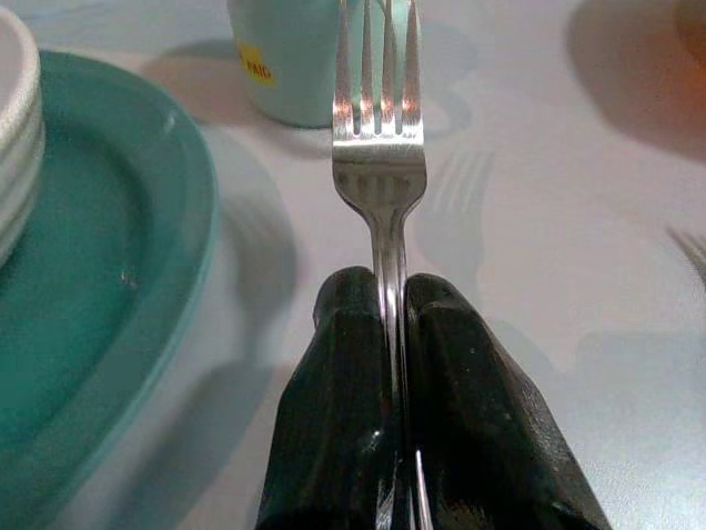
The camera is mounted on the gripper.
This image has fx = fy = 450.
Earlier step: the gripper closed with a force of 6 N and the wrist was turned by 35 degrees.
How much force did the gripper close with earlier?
The gripper closed with a force of 6 N.
Which is farther out, the surface at 415,516 or the surface at 657,293? Reply in plain English.
Between the surface at 415,516 and the surface at 657,293, the more distant from the lens is the surface at 657,293.
Estimate the distance from the camera to the surface at 211,502. [cm] Reply in plain English.
The estimated depth of the surface at 211,502 from the camera is 11.3 centimetres.
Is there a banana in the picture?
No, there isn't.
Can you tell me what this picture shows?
A gripper with two black fingers holds a silver fork over a white surface, with a teal plate and a light green cup-like item nearby.
Find the real distance, not the image one, between the surface at 475,29 and the fork near 377,167. [cm] Reply in plain English.
The actual distance between the surface at 475,29 and the fork near 377,167 is close to 19.2 centimetres.
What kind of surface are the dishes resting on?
A smooth white surface.
Where along the depth axis is the fork near 377,167, counting from the camera, in cm? Reply in plain English.
The range from the camera to the fork near 377,167 is 11.5 centimetres.
